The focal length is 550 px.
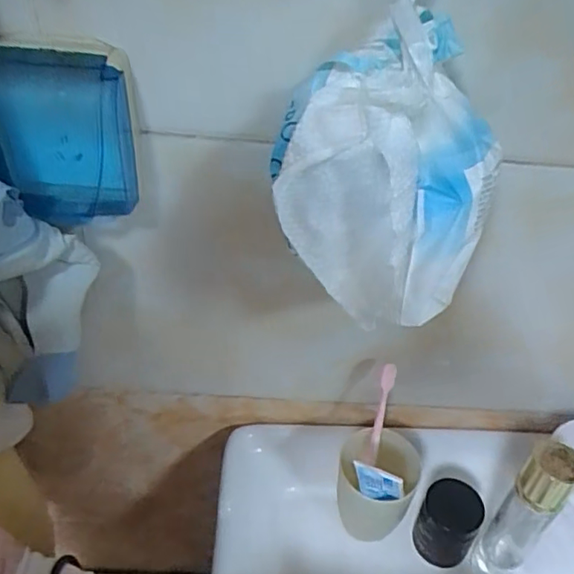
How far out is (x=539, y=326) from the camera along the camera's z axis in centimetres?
52.1

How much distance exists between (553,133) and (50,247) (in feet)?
1.260

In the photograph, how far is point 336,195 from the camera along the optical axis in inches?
11.90

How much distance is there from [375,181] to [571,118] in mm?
201

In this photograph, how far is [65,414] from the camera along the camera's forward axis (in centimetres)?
62.9

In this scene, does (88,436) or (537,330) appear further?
(88,436)

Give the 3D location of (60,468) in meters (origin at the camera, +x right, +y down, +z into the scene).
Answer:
(-0.283, 0.228, 0.704)

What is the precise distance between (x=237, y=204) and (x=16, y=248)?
7.03 inches

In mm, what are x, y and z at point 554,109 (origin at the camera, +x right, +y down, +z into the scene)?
(196, -130, 394)

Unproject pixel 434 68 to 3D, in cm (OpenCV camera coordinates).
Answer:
(8.6, -12.7, 31.6)

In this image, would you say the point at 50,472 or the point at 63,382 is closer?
the point at 63,382

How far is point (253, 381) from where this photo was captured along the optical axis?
1.951ft

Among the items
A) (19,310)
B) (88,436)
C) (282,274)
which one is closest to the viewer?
(19,310)

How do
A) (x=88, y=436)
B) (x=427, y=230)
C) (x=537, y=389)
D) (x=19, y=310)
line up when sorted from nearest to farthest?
(x=427, y=230)
(x=19, y=310)
(x=537, y=389)
(x=88, y=436)

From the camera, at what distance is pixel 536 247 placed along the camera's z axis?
0.460m

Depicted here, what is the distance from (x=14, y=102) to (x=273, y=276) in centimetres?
23.7

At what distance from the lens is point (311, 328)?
1.770 feet

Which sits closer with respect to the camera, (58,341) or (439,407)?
(58,341)

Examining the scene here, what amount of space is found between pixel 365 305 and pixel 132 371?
1.152 feet

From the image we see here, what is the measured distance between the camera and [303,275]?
487 millimetres

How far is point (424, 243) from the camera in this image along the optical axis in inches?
12.83

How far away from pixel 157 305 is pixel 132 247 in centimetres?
7.4

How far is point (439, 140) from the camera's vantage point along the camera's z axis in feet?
1.051
